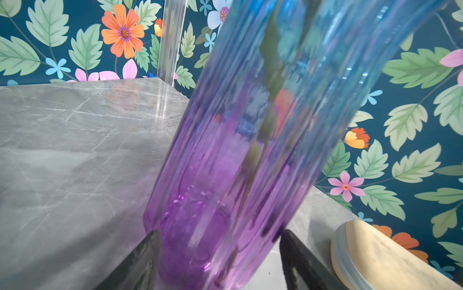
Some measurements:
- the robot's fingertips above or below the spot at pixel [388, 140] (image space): below
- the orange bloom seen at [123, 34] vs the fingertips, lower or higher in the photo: higher
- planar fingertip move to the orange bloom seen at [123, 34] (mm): left by 195; up by 131
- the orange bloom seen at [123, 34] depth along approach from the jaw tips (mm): 327
